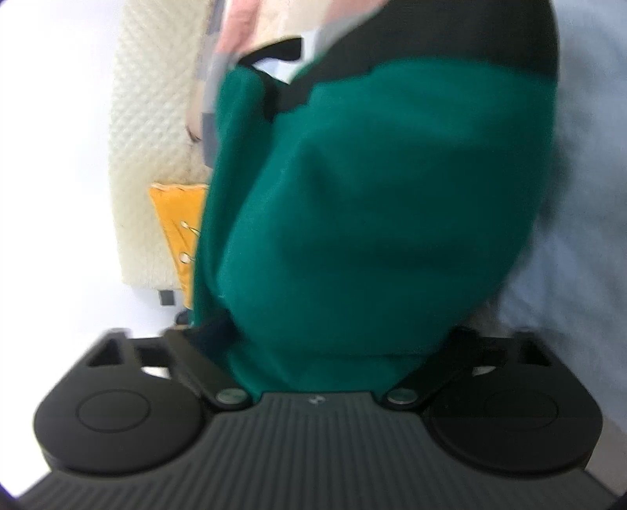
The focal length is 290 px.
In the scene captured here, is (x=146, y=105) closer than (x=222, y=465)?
No

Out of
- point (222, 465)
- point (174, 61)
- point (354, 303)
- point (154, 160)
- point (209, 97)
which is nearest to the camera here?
point (222, 465)

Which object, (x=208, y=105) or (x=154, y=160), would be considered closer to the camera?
(x=208, y=105)

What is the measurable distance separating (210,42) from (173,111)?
1.055 ft

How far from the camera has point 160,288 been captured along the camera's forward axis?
4.440 ft

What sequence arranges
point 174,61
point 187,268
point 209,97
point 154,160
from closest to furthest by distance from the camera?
point 209,97, point 174,61, point 154,160, point 187,268

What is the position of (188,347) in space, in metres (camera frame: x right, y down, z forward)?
(-0.040, 0.032, 0.077)

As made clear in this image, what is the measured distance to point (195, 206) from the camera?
1.020m

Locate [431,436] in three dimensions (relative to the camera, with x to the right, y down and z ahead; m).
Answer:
(0.022, 0.038, 0.045)

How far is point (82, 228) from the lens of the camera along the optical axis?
1.082 meters

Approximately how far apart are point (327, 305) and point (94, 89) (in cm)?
135.1

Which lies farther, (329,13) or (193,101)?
(193,101)

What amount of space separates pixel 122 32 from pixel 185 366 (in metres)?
1.281

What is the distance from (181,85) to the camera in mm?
897

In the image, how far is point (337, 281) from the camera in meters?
0.086

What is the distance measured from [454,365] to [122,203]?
1.367m

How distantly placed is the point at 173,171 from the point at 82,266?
80.6 centimetres

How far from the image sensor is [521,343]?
0.072 metres

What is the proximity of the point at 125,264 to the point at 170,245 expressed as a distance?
361 millimetres

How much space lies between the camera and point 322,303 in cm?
8.6

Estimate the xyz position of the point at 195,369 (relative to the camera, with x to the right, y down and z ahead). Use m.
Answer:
(-0.033, 0.033, 0.066)

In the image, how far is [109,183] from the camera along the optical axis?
3.284 ft

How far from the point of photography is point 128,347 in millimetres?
71
